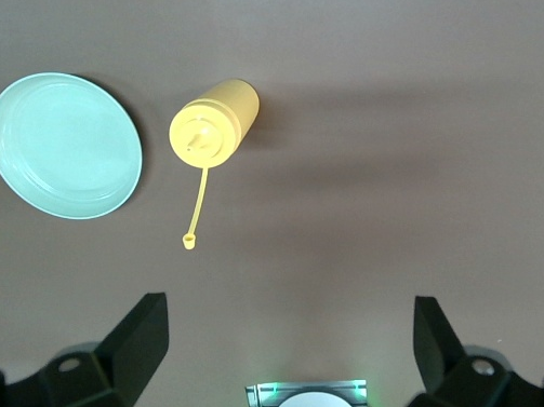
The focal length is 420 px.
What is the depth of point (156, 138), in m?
0.561
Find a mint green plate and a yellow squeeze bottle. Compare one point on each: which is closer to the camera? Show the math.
Mint green plate: pixel (64, 140), depth: about 55.7 cm
Yellow squeeze bottle: pixel (208, 130), depth: about 37.7 cm
Comparison: 37.7 < 55.7
Closer to the camera: yellow squeeze bottle
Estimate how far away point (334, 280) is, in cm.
62.3
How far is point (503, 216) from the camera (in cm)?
58.6
